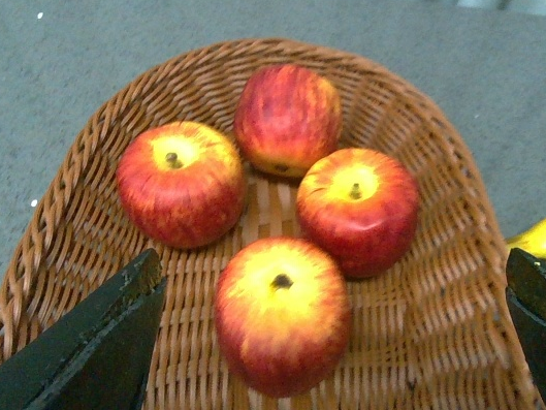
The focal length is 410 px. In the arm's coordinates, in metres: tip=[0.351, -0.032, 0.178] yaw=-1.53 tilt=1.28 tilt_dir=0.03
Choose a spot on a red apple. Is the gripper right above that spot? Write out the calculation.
Red apple: at (357, 195)
Going straight down, the gripper lands at: (295, 378)
Offset right in the image: about 0.031 m
Offset up in the image: about 0.085 m
Image right, in the arm's axes = (cos(yaw), sin(yaw)) = (cos(-1.53), sin(-1.53)) = (0.041, -0.999)
Image up, in the arm's axes = (-sin(yaw), cos(yaw)) = (0.999, 0.041)
Move = offset right * image right + offset up * image up = 0.031 * (0.041, -0.999) + 0.085 * (0.999, 0.041) = (0.086, -0.027) m
Target = tip + move = (0.351, -0.032) + (0.086, -0.027) = (0.437, -0.059) m
Length of the move = sqrt(0.086^2 + (-0.027)^2) = 0.090 m
Lined up (within 0.02 m)? 0.090 >= 0.02, so no
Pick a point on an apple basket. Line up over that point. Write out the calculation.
Apple basket: at (436, 345)
Going straight down, the gripper lands at: (295, 378)
Offset right in the image: about 0.077 m
Offset up in the image: about 0.027 m
Image right, in the arm's axes = (cos(yaw), sin(yaw)) = (cos(-1.53), sin(-1.53)) = (0.041, -0.999)
Image up, in the arm's axes = (-sin(yaw), cos(yaw)) = (0.999, 0.041)
Move = offset right * image right + offset up * image up = 0.077 * (0.041, -0.999) + 0.027 * (0.999, 0.041) = (0.030, -0.076) m
Target = tip + move = (0.351, -0.032) + (0.030, -0.076) = (0.381, -0.108) m
Length of the move = sqrt(0.030^2 + (-0.076)^2) = 0.082 m
Lined up before the move (within 0.02 m)? 0.082 >= 0.02, so no
